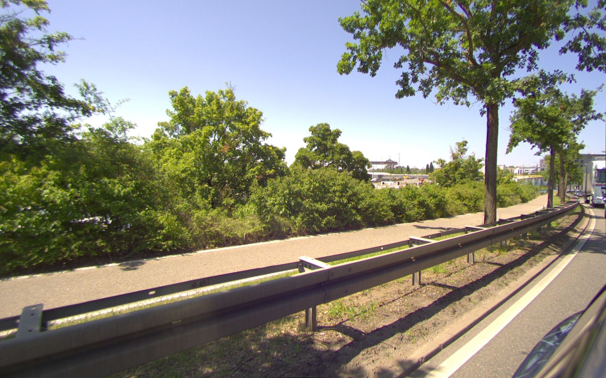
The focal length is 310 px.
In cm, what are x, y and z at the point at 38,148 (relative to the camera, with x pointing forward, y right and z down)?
(663, -552, -75)

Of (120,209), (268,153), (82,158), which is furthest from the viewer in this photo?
(268,153)

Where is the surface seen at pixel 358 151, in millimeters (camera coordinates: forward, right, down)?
(18618, 3524, -1916)

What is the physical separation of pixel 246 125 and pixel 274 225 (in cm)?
367

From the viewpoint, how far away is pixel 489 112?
805 cm

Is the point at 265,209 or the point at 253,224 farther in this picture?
the point at 265,209

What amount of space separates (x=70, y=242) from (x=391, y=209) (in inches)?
348

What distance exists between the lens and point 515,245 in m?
7.02

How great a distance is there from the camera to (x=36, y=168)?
493 cm

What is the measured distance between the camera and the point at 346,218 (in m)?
8.90

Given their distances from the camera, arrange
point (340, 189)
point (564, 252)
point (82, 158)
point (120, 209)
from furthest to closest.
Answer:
1. point (340, 189)
2. point (564, 252)
3. point (82, 158)
4. point (120, 209)

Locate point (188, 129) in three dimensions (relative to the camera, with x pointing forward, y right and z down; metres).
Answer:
(11.11, -3.91, -1.89)

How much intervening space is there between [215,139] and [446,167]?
21.3m

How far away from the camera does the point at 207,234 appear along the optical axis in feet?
20.5

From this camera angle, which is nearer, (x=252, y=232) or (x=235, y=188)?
(x=252, y=232)

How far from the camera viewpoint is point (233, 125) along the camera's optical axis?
8.96 metres

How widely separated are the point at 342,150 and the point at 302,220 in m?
9.61

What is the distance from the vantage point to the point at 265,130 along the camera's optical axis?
900 cm

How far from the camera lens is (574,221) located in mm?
12128

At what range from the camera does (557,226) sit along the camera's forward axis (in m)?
10.6

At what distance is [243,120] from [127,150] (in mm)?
3821

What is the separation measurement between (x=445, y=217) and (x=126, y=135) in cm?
1171

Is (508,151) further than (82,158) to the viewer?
Yes
